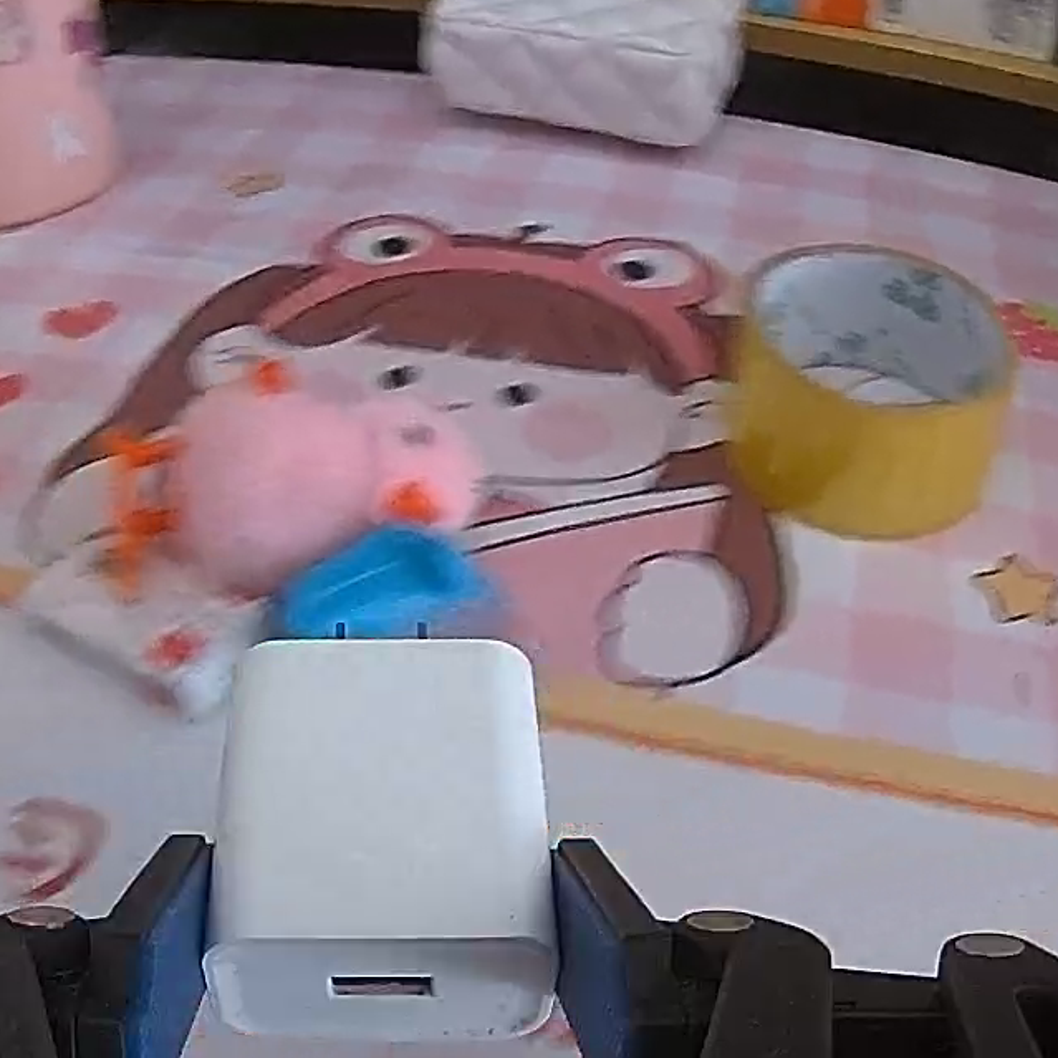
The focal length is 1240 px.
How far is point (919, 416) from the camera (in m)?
0.28
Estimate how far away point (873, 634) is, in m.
0.28
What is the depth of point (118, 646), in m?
0.28
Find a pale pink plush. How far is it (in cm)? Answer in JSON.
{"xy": [283, 477], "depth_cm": 27.1}
